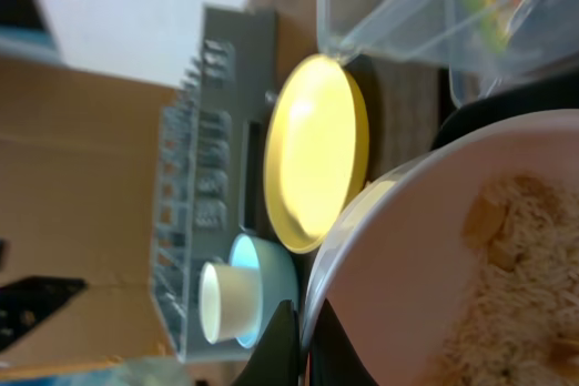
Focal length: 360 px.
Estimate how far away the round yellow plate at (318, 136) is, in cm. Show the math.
Real span ≈ 17.7 cm
Opposite edges: (309, 251), (324, 57)
Apparent span = √((324 - 309)² + (251 - 57)²) = 195 px
Depth = focal length · real span / apparent span = 360 · 17.7 / 195 = 32.7 cm
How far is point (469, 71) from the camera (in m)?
0.191
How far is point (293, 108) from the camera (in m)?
0.396
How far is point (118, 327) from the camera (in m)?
1.008
